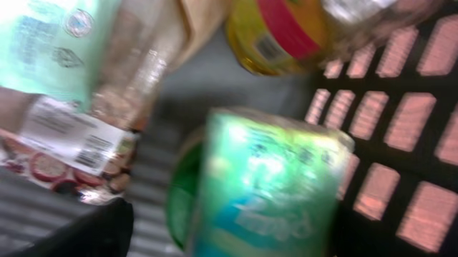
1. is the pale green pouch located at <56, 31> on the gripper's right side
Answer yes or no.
no
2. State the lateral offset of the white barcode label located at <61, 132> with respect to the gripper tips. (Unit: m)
left: 0.096 metres
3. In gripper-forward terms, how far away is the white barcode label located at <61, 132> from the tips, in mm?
47 millimetres
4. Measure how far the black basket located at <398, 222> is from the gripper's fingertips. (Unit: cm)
6.8 centimetres
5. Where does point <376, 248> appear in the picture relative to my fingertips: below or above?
below
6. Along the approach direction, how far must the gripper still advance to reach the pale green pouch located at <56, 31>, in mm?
44 millimetres
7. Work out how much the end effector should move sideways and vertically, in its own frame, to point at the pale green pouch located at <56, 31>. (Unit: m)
left: 0.079 metres / up: 0.066 metres
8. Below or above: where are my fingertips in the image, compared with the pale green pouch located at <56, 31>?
below
